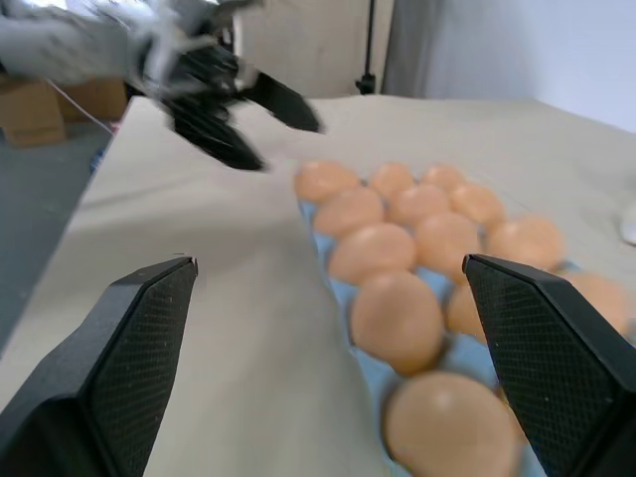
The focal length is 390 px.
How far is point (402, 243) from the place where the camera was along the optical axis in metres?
0.222

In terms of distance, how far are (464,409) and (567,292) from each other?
87mm

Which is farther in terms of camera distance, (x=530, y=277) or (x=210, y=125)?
(x=210, y=125)

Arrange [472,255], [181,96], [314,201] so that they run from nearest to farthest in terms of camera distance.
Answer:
[472,255], [181,96], [314,201]

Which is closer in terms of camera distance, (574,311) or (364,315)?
(574,311)

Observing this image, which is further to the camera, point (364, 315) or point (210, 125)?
point (210, 125)

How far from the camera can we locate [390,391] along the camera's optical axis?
159 mm

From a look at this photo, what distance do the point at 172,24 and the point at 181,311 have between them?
22.5cm

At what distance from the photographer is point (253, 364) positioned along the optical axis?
0.200 metres

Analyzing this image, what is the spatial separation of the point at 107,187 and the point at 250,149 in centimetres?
19.3

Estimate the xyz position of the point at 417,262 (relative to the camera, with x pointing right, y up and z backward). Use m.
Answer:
(0.061, -0.015, -0.228)

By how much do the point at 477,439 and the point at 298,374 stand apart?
0.089 metres

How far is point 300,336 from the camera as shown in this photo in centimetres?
21.9

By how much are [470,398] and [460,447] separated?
0.058 ft

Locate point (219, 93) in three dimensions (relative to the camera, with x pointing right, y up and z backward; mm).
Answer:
(-63, 96, -264)

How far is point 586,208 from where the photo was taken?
38.2 centimetres

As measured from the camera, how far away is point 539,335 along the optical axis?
72mm

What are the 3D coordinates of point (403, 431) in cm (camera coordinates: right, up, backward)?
(3.4, -7.2, -14.4)

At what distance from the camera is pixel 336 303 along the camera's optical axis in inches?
9.67

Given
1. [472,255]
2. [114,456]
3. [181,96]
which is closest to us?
[114,456]

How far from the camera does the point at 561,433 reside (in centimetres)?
6.6

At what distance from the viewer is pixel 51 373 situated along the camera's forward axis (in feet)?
0.189
